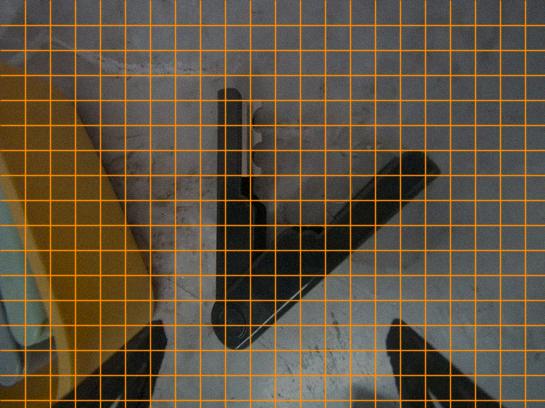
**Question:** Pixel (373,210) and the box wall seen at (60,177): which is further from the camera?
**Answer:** The box wall seen at (60,177).

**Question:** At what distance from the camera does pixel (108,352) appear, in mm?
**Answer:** 133 millimetres.

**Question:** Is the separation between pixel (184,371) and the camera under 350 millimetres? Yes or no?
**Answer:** Yes.

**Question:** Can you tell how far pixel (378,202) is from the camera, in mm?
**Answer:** 104 millimetres.

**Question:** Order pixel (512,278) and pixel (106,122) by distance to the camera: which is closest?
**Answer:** Pixel (512,278).

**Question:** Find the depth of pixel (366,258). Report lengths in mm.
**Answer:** 132 millimetres.

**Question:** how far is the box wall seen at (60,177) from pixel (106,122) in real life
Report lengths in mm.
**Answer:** 69 millimetres.

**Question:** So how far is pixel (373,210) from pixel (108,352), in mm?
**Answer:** 163 millimetres.

